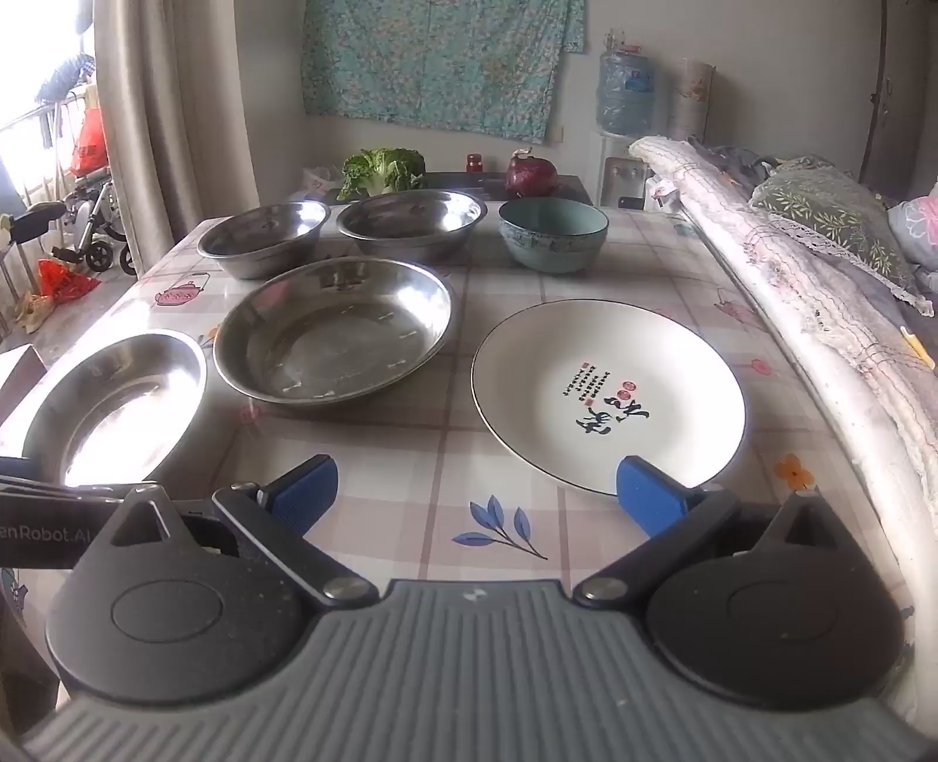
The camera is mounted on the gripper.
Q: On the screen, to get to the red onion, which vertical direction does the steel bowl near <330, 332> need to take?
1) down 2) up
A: 2)
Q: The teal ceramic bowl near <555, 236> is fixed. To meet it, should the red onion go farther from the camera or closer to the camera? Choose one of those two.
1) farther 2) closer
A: 2)
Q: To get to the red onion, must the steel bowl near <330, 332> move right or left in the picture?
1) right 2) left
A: 1)
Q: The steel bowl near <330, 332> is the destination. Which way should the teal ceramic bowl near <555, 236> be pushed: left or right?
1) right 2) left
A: 2)
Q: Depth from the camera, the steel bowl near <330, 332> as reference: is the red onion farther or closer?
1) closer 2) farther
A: 2)
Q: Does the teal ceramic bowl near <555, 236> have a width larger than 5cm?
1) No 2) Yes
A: 2)
